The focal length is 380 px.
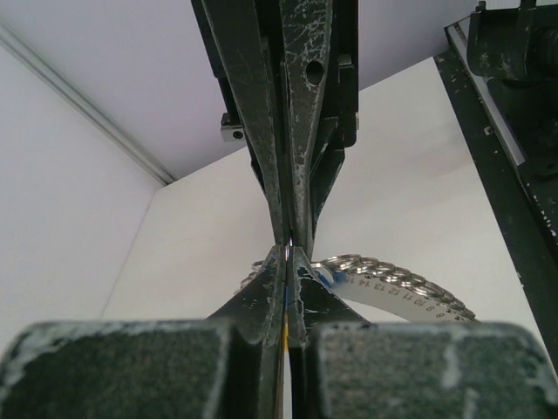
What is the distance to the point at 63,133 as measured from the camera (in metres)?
0.80

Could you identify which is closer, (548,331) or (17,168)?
(548,331)

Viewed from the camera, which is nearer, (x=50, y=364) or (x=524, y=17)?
(x=50, y=364)

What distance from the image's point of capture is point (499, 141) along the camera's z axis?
456 mm

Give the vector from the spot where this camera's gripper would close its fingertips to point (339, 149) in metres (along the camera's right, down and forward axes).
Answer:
(0.030, -0.052, 0.059)

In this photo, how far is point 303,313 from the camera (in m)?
0.08

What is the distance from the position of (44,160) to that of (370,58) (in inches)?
26.17

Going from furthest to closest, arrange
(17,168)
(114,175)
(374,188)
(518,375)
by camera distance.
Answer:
(114,175) > (17,168) > (374,188) > (518,375)

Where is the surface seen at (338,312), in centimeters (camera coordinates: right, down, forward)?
(1.3, 2.3, 8.3)

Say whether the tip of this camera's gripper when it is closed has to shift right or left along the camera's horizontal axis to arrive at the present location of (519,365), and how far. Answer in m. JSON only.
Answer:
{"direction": "right", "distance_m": 0.017}

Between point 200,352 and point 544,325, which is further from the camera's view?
point 544,325

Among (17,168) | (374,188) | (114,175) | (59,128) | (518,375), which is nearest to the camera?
(518,375)

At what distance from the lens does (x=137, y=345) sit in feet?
0.11

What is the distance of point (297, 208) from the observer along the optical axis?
159mm

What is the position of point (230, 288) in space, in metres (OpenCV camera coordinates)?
(-0.072, 0.119, 0.570)

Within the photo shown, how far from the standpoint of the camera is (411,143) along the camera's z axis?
0.54 metres

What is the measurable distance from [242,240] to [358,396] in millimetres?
604

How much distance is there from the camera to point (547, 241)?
1.158ft

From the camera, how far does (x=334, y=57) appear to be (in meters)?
0.17

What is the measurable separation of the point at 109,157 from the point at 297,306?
89.5 cm

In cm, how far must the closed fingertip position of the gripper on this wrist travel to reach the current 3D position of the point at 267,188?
3.0

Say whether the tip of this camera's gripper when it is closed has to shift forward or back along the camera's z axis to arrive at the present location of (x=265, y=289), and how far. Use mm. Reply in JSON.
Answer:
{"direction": "back", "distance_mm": 51}

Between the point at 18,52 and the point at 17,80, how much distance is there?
0.195 feet

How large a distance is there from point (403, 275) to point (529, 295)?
23.1 centimetres

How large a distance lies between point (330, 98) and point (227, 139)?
0.220 feet

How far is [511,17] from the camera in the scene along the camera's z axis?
13.31 inches

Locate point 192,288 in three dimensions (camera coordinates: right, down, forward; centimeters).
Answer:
(-14.2, 13.0, 62.5)
